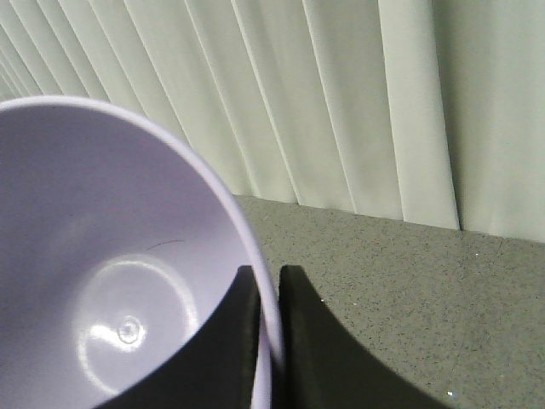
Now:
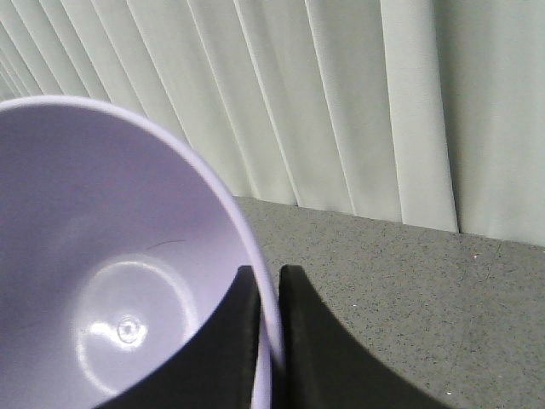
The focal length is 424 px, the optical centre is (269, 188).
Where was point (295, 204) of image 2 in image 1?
[295, 202]
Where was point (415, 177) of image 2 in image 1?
[416, 175]
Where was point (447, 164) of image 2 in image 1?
[447, 162]
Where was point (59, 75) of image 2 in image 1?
[58, 76]
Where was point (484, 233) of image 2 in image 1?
[486, 230]
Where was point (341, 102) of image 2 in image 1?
[340, 100]
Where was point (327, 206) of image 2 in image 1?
[327, 204]
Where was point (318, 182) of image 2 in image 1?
[319, 181]
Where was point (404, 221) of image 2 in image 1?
[405, 219]
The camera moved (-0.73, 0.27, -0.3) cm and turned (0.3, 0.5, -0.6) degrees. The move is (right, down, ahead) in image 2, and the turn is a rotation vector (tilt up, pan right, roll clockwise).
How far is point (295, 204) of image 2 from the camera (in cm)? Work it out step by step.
Match in image 1: (295, 202)
Lens distortion: small
Without the rotation = (295, 202) rotated by (-0.3, -0.5, 0.6) degrees = (291, 204)
Disparity in x = 291 - 295 = -4 px, too small to triangulate
Estimated depth ~ 90.1 cm
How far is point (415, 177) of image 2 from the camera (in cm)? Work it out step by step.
Match in image 1: (416, 175)
Lens distortion: small
Without the rotation = (416, 175) rotated by (-0.3, -0.5, 0.6) degrees = (412, 179)
Disparity in x = 412 - 415 = -3 px, too small to triangulate
Estimated depth ~ 69.8 cm
